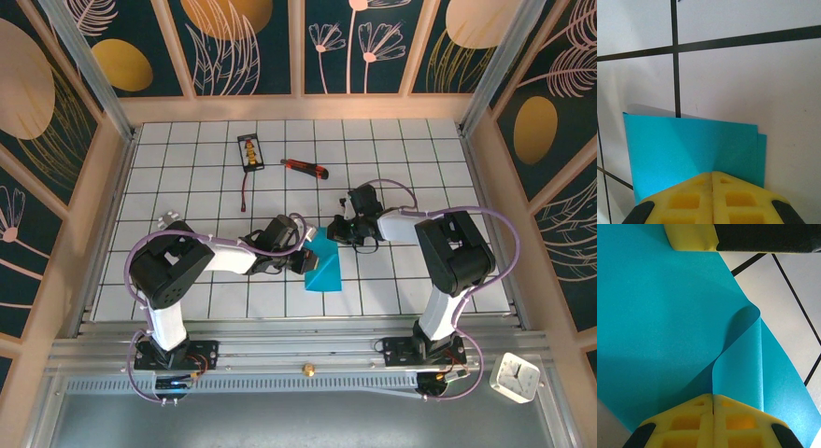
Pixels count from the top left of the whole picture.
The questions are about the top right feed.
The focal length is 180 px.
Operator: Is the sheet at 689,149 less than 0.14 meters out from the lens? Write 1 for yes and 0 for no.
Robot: 1
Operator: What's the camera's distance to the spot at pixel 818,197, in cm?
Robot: 6.7 centimeters.
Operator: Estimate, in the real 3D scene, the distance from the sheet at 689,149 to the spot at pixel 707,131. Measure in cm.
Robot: 1.6 centimeters.
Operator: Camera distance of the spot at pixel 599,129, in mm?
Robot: 161 millimeters.
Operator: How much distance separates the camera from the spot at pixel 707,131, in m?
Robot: 0.091 meters.
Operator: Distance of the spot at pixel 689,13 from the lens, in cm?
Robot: 8.6 centimeters.
